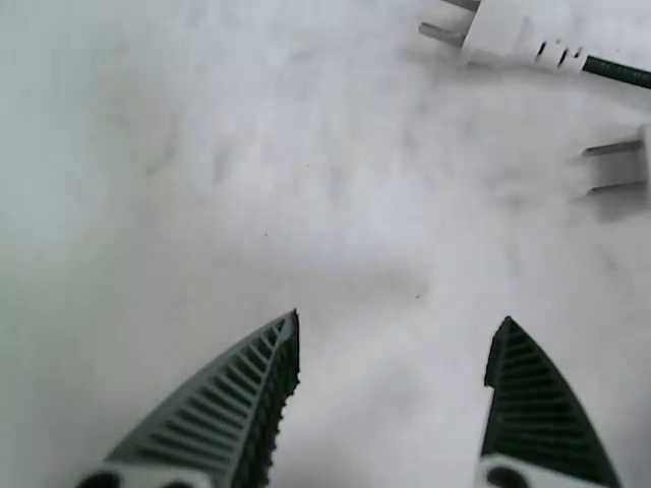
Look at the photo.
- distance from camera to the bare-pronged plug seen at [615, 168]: 0.136 m
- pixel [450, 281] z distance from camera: 0.144 m
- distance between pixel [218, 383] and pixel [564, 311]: 0.105 m
